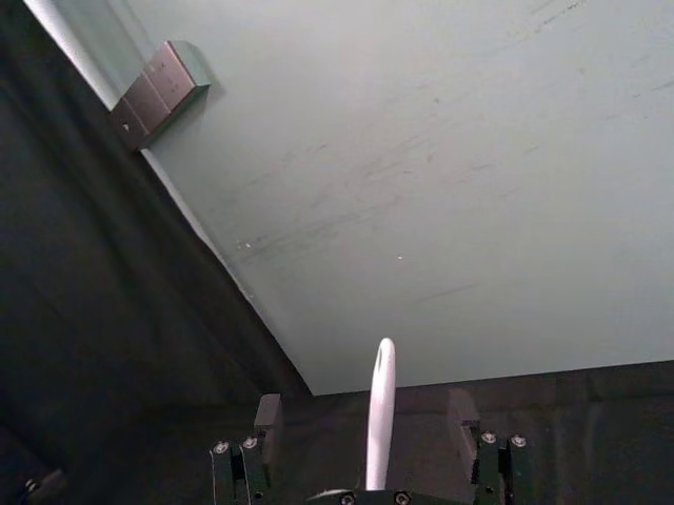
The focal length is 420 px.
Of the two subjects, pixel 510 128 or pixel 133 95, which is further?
pixel 133 95

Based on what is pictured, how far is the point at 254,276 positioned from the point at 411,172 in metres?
0.458

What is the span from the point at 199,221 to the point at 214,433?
505mm

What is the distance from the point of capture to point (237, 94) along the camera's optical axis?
74.0 centimetres

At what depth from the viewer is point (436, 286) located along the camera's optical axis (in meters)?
0.744

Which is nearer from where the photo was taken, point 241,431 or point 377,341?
point 241,431

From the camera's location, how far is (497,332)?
73.1 centimetres

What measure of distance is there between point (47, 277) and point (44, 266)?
21 mm

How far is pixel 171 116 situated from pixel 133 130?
112mm

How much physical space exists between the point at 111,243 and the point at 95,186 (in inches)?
4.83

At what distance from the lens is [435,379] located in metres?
0.847

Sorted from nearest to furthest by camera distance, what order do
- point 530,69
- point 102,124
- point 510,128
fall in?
point 530,69 < point 510,128 < point 102,124

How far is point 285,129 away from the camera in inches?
28.78

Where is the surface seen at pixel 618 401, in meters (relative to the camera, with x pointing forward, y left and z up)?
(0.303, -0.208, -0.109)

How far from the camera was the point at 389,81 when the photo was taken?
24.19 inches

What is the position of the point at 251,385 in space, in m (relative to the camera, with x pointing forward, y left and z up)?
(1.001, 0.206, -0.320)

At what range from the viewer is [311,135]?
713 millimetres

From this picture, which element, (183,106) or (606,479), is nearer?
(606,479)

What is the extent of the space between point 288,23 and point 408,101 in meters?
0.225

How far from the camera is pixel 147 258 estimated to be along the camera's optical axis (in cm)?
90.4

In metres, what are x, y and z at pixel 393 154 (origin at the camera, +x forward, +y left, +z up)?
(0.664, -0.091, 0.160)

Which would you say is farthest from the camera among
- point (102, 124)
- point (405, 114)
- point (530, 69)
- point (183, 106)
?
point (102, 124)

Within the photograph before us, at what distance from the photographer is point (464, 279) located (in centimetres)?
71.1
